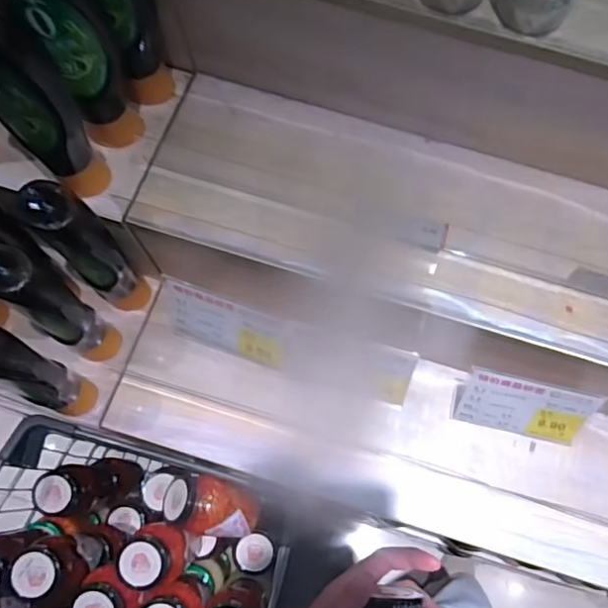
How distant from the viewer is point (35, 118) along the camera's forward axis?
52.7 centimetres

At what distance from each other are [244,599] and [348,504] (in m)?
0.17

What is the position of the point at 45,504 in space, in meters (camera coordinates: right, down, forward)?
(-0.340, 0.271, 0.754)

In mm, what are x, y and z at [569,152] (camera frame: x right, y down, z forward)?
(291, -161, 601)

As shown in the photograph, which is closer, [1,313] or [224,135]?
[224,135]

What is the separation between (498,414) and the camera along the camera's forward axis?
0.63 meters

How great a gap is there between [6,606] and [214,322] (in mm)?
434

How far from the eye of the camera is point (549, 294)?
55.4 cm

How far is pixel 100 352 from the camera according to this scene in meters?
0.74

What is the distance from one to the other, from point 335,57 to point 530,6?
243 millimetres

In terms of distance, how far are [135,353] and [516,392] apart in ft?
1.53

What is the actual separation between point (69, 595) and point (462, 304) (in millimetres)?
564

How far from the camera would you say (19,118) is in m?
0.53

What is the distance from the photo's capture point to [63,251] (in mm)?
636

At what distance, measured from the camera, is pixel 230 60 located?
677 millimetres

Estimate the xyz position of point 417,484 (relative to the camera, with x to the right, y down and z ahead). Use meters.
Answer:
(0.145, 0.231, 0.672)

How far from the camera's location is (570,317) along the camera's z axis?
21.56 inches

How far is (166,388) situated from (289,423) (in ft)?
0.52

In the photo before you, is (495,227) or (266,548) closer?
(495,227)

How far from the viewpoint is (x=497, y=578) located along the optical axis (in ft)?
4.27
